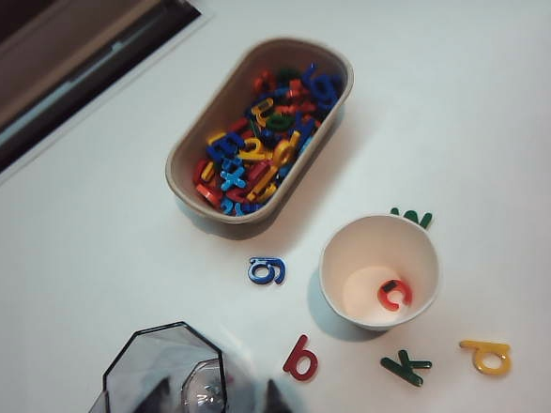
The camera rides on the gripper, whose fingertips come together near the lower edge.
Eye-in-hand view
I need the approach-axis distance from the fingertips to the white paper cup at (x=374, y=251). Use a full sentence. The axial distance from the jaws to the white paper cup at (x=374, y=251) is 20.4 centimetres.
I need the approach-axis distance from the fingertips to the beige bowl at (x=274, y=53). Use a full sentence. The axial distance from the jaws to the beige bowl at (x=274, y=53) is 37.4 centimetres.
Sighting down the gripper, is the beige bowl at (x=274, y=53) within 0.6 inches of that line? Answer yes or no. No.
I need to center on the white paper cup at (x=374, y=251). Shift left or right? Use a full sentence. To grasp the white paper cup at (x=374, y=251), the jaws have to slide right.
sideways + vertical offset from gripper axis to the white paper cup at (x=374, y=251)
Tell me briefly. Move 9.4 centimetres right and 9.0 centimetres down.
